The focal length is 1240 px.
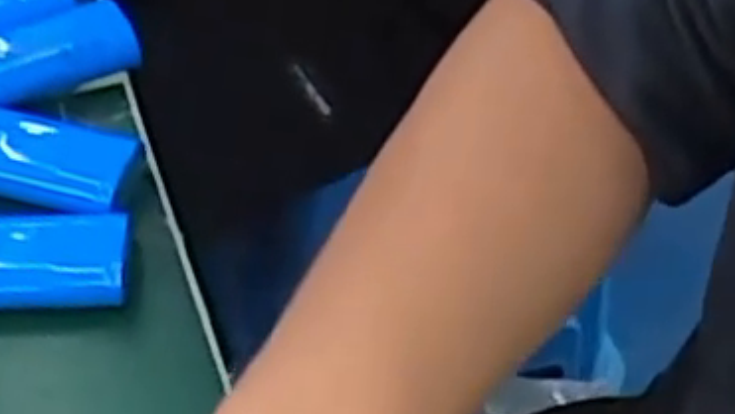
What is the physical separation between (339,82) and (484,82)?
0.41m

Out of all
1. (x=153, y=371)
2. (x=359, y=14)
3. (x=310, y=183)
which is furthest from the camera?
(x=310, y=183)

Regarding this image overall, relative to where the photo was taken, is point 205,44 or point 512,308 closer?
point 512,308

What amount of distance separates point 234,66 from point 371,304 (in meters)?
0.44

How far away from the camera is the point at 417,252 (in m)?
0.35

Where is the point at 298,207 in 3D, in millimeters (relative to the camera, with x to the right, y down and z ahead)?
(-49, 0, 872)

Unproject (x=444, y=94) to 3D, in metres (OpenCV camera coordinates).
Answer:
(0.025, -0.037, 0.403)

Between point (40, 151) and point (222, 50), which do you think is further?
point (222, 50)

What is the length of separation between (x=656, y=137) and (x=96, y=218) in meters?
0.20

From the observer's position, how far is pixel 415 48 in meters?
0.77

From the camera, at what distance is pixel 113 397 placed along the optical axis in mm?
456

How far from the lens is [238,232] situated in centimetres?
88.8

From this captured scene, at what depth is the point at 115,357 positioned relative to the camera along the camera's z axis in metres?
0.45

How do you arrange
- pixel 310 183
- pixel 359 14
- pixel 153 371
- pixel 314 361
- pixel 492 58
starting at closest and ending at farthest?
pixel 314 361
pixel 492 58
pixel 153 371
pixel 359 14
pixel 310 183

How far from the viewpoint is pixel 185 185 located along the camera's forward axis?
0.85 m

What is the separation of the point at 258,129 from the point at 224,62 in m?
0.06

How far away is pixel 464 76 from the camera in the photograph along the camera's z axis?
1.310 feet

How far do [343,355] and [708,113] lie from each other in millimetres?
143

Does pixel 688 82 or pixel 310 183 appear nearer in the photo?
pixel 688 82

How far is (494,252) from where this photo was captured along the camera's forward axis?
0.36 metres

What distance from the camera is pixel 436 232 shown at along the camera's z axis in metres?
0.35

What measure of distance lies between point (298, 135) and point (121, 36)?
326mm

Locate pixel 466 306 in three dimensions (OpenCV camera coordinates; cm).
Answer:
(2.9, 2.9, 36.0)
